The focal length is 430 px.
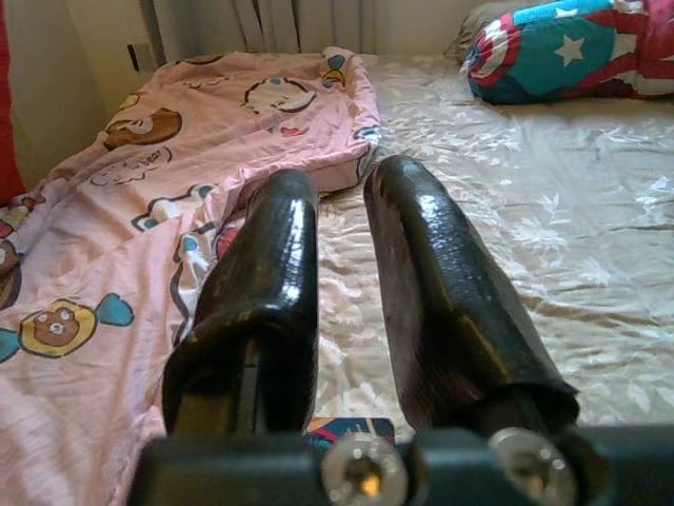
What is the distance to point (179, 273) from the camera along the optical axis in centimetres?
53.3

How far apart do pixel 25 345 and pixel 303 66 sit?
968mm

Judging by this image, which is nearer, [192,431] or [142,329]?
[192,431]

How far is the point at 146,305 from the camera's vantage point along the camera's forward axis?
19.60 inches

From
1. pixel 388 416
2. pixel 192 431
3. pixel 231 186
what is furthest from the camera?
pixel 231 186

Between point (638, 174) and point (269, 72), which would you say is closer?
point (638, 174)

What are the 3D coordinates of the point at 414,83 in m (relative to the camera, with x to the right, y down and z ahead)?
(0.235, -0.473, 1.202)

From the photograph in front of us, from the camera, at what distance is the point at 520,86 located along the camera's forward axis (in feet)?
3.397

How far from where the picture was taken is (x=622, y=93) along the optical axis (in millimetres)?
1076

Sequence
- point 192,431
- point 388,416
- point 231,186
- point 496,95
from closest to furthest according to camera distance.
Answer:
1. point 192,431
2. point 388,416
3. point 231,186
4. point 496,95

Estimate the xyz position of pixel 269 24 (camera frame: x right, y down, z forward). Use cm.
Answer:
(-20.3, -72.0, 134.8)

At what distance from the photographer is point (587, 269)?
2.045 ft

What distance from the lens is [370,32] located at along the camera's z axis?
4.520 ft

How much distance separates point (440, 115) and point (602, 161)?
373 millimetres

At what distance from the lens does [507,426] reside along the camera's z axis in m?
0.067

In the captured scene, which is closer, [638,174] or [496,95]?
[638,174]

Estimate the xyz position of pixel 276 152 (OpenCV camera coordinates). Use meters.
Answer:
(-0.113, -0.194, 0.849)

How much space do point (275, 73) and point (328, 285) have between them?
77.7 cm

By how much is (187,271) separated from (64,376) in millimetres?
170

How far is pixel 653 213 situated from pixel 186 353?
0.883 m

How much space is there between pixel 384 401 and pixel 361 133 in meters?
0.584

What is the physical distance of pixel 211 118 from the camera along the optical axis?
0.970 m

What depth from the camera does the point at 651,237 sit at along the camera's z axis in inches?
26.68
